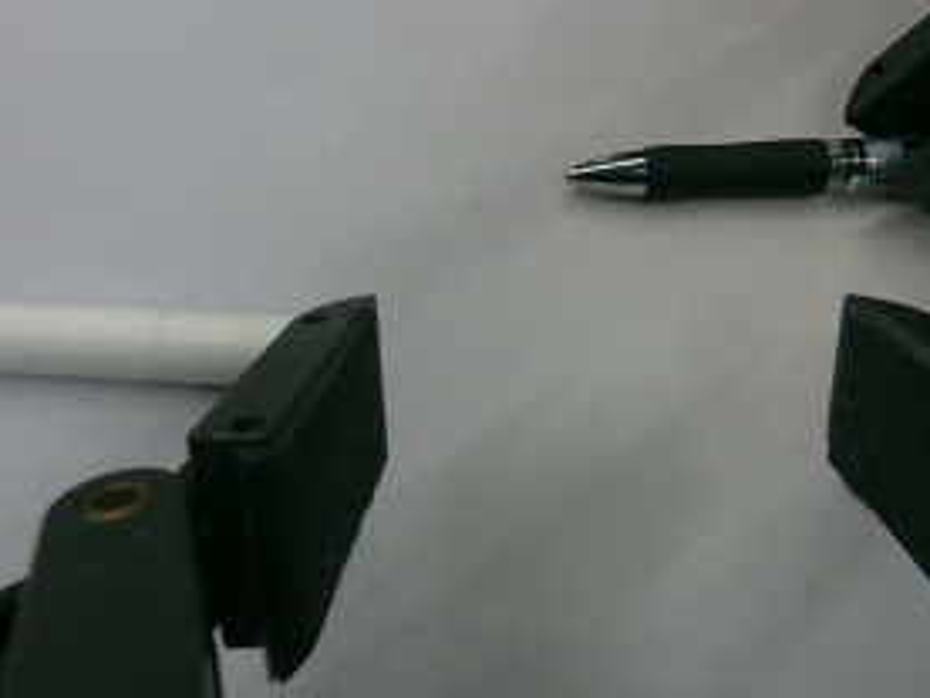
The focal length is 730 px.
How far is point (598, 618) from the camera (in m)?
0.116
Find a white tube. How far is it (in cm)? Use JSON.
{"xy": [38, 342], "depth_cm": 12.7}
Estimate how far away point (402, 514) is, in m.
0.124
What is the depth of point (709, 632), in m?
0.115
